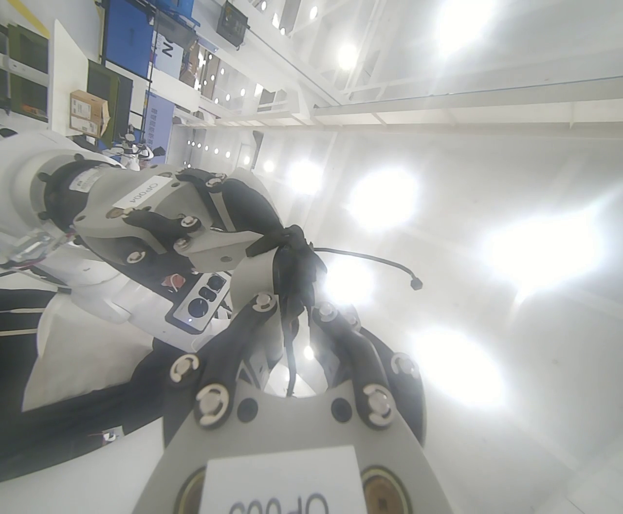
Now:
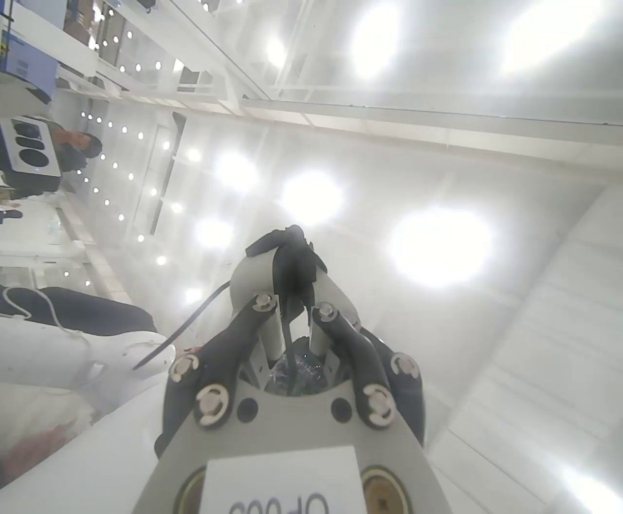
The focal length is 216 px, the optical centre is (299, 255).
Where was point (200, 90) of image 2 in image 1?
[276, 107]
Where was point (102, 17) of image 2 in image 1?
[204, 62]
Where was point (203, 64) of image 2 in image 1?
[279, 84]
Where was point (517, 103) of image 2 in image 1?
out of view
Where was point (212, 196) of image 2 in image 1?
[283, 202]
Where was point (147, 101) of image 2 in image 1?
[233, 125]
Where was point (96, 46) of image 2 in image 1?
[199, 86]
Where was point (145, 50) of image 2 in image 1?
[234, 82]
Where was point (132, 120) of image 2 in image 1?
[222, 142]
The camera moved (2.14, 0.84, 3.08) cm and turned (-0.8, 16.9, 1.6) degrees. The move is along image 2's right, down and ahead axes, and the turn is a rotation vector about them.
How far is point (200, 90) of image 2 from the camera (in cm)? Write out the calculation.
In image 1: (276, 107)
Lens distortion: small
With the camera's turn undone = (276, 107) rotated by (0.8, -16.9, -1.6) degrees = (202, 92)
Parallax in x = 202 − 200 = 2 px, too small to triangulate
Estimated depth ≈ 494.7 cm
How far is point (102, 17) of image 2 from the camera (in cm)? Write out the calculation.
In image 1: (204, 62)
Lens distortion: small
With the camera's turn undone = (204, 62) rotated by (0.8, -16.9, -1.6) degrees = (104, 19)
Parallax in x = 104 − 102 = 2 px, too small to triangulate
Estimated depth ≈ 432.8 cm
